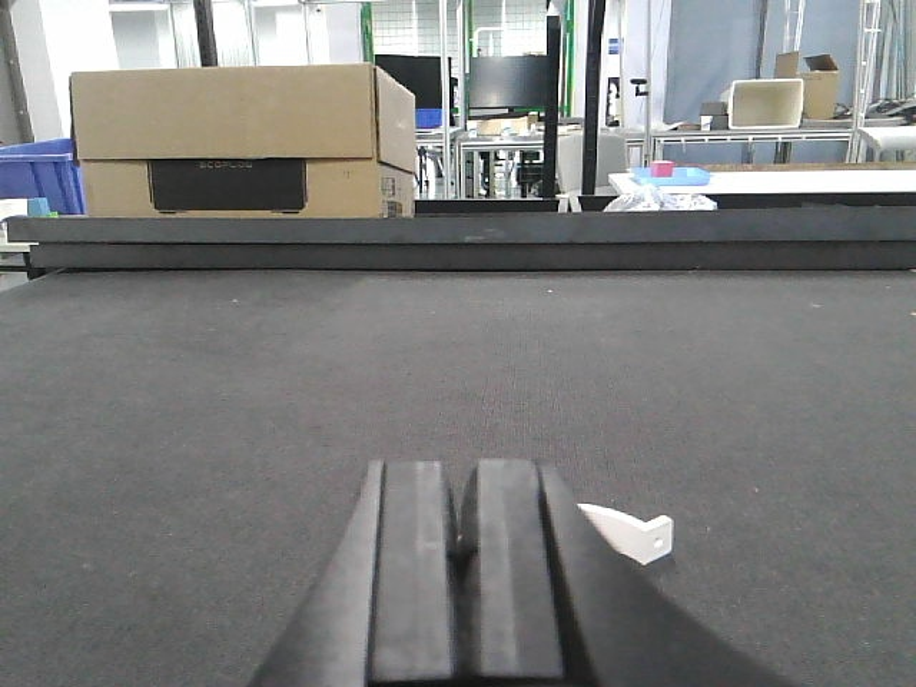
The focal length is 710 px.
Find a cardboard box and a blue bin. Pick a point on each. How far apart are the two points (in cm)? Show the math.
Cardboard box: at (215, 142), depth ≈ 103.2 cm
Blue bin: at (36, 171), depth ≈ 166.9 cm
Gap across the image ≈ 63.6 cm
Depth gap = 166.9 - 103.2 = 63.7 cm
Straight-line distance = √(gap across the image² + depth gap²) = √(63.6² + 63.7²) = 90.0 cm
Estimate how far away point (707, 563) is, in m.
0.374
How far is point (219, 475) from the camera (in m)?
0.479
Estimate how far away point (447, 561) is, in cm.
8.9
